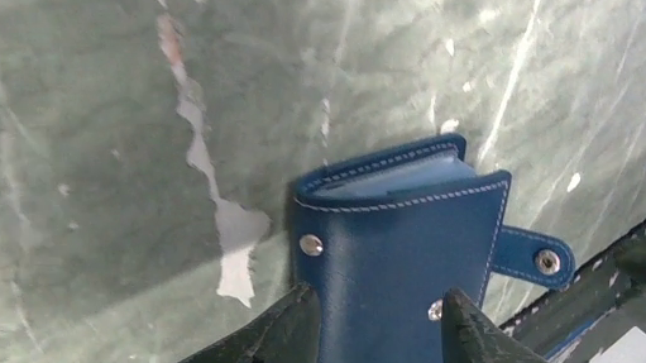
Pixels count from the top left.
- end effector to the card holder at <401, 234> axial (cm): 2.6
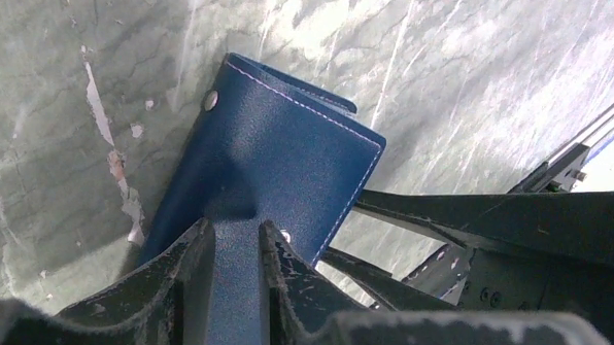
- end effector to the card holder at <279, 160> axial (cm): 1.9
